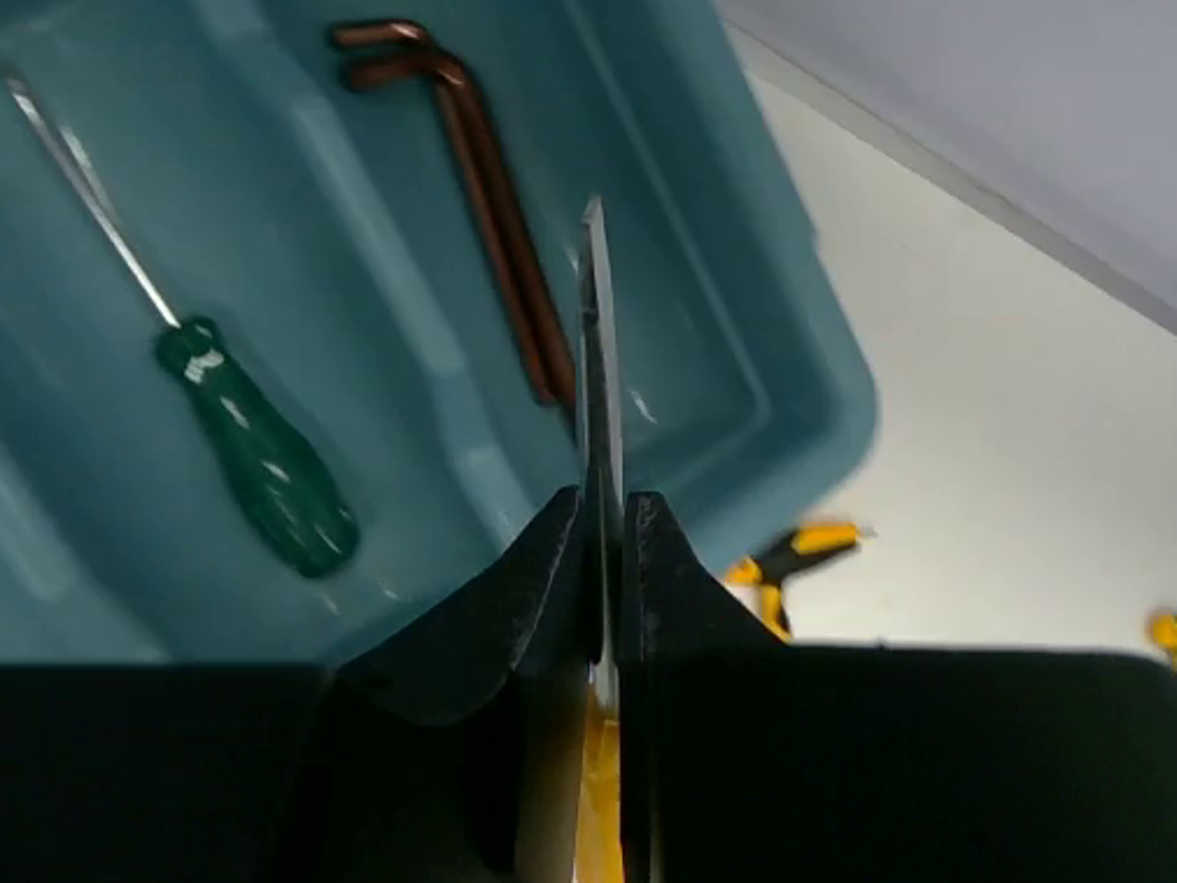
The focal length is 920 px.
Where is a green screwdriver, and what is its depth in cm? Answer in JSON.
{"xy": [285, 490], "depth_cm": 29.8}
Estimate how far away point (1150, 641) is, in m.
0.54
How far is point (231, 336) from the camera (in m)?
0.30
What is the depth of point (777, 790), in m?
0.04
